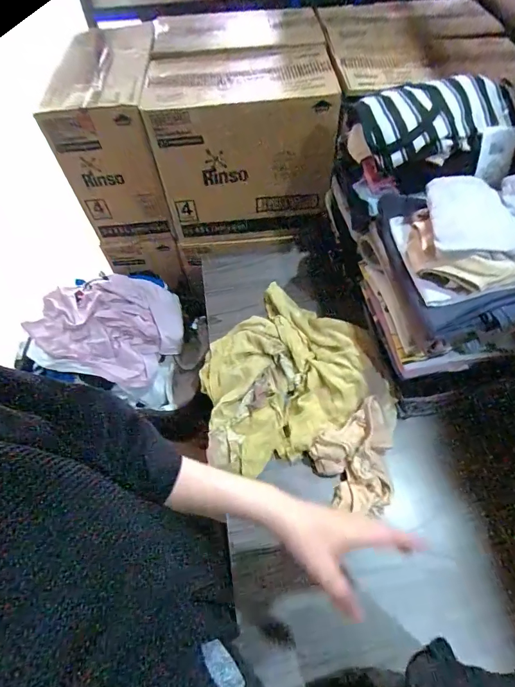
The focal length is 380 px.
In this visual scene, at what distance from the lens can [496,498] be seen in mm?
644

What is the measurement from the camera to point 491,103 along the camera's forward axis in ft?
1.87

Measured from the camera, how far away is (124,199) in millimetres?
917

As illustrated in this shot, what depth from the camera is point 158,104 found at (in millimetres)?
713

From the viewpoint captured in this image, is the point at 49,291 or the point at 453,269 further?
the point at 49,291

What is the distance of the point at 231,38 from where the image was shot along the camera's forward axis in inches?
33.57

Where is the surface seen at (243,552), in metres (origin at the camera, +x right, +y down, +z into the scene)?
(-0.021, 0.311, 0.562)

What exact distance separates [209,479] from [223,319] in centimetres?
43.6

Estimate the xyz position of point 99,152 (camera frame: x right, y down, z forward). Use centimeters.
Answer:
(-33.6, -40.6, 80.4)

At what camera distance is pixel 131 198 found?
2.997 feet

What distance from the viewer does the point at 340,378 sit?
0.65 metres

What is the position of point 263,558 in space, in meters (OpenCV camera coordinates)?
(0.009, 0.315, 0.555)

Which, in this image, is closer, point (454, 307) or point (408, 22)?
point (454, 307)

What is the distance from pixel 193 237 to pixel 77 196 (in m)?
0.29

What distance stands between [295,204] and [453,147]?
406mm

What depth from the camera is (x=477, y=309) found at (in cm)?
48.3

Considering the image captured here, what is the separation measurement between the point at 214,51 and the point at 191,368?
0.75 meters

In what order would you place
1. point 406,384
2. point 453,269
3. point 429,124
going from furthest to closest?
point 406,384
point 429,124
point 453,269

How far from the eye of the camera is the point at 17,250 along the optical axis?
3.206ft

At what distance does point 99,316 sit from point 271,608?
735 mm

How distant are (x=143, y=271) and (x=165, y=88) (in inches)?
18.64

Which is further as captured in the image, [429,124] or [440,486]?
[440,486]

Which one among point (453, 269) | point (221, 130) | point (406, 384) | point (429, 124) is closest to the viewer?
point (453, 269)
